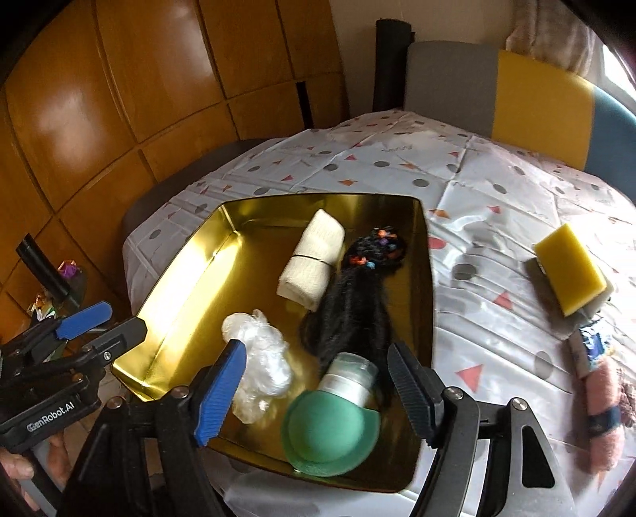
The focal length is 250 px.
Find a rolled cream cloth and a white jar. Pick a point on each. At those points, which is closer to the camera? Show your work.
Rolled cream cloth: pixel (312, 263), depth ≈ 22.6 cm
White jar: pixel (346, 387), depth ≈ 15.0 cm
Comparison: 15.0 < 22.6
Answer: white jar
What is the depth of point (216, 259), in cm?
31.9
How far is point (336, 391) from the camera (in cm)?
14.9
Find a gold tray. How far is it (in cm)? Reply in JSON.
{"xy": [223, 278], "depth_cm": 29.1}
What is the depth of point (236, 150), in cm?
68.9
